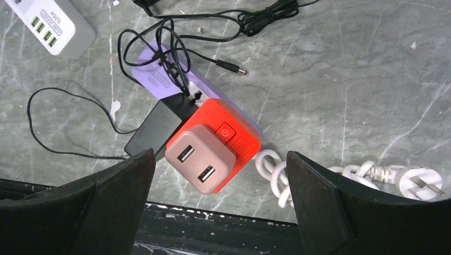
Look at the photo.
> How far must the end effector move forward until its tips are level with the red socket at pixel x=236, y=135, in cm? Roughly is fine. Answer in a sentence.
Along the gripper's pointing direction, the red socket at pixel x=236, y=135 lies ahead of the fingertips by 3 centimetres.
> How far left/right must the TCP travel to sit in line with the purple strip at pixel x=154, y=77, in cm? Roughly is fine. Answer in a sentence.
In the left-right direction, the purple strip at pixel x=154, y=77 is displaced from the claw by 8 centimetres to the left.
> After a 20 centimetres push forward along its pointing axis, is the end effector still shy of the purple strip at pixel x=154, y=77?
No.
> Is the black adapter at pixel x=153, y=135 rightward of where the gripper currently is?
No.
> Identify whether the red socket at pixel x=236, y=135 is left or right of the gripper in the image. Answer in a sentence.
Relative to my fingers, the red socket at pixel x=236, y=135 is on my right.
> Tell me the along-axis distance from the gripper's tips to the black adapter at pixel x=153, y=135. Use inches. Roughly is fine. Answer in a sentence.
The fingertips would draw level with the black adapter at pixel x=153, y=135 after a forward move of 2 inches.
